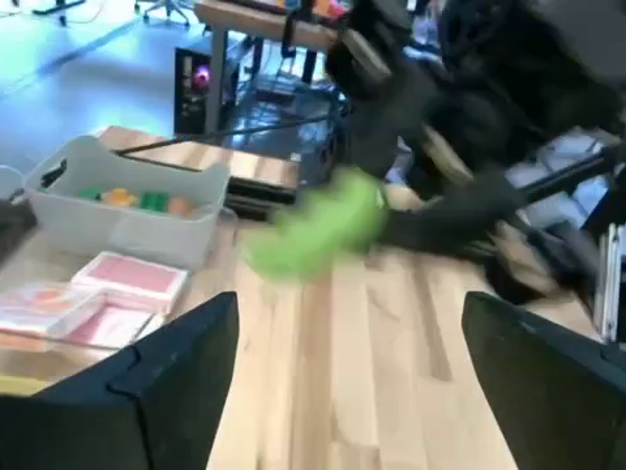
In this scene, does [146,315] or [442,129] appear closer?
[442,129]

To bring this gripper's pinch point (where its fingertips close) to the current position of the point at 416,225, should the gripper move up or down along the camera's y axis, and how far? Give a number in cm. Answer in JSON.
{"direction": "up", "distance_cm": 2.4}

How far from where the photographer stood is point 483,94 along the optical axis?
0.671ft

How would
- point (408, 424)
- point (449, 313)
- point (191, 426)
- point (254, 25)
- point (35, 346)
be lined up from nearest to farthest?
point (191, 426), point (35, 346), point (408, 424), point (449, 313), point (254, 25)

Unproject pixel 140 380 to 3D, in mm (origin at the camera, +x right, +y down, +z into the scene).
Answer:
(-25, 21, 62)

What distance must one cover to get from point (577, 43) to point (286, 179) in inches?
21.03

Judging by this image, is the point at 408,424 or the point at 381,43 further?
the point at 408,424

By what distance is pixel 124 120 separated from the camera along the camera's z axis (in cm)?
252.0

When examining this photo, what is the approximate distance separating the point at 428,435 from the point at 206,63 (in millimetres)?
2253

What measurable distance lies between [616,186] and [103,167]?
65.8 cm

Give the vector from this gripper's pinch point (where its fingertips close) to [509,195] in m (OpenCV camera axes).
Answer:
(0.079, -0.039, 0.084)

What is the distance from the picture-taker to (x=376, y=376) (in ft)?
1.392

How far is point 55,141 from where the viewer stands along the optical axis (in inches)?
87.08

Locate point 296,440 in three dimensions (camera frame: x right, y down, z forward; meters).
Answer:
(-0.014, 0.175, 0.356)

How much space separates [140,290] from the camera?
40.2cm

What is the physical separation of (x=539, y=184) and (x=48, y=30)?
4.033 metres

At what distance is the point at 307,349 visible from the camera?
1.424 feet

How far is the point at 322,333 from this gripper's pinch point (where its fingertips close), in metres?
0.355

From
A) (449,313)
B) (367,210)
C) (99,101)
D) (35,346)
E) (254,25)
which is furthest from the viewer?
(99,101)

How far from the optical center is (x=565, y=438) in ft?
0.228

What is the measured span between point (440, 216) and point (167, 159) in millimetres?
565

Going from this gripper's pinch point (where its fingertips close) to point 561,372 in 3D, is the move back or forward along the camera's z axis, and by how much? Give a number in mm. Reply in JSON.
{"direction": "back", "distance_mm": 39}

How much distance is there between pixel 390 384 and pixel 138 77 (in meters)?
3.248

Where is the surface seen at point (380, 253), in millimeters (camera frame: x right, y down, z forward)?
(93, 26, 586)

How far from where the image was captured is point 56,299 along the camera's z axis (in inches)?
13.90

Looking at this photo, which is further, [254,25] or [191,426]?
[254,25]

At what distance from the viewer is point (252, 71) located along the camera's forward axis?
8.925 feet
